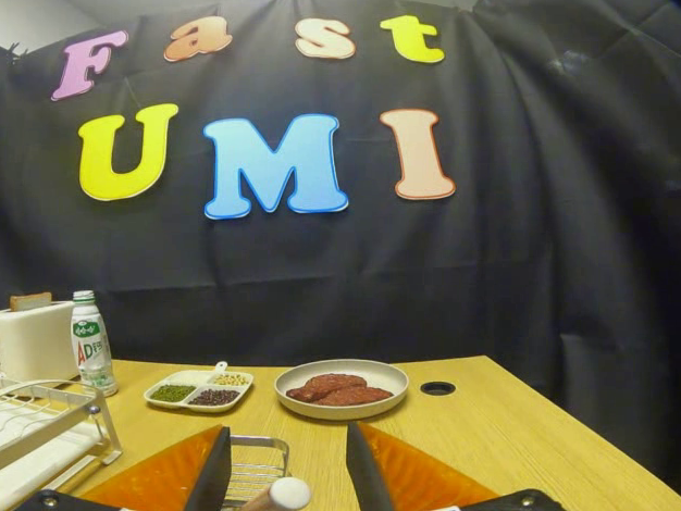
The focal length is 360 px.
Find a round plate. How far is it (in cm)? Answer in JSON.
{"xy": [384, 375], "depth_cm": 55.4}
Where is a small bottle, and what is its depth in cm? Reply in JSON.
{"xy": [89, 326], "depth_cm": 49.5}
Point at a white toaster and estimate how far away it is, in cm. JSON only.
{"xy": [26, 337], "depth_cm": 45.2}
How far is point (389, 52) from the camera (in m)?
0.812
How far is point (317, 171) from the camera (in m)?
0.825
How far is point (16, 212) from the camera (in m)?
0.796
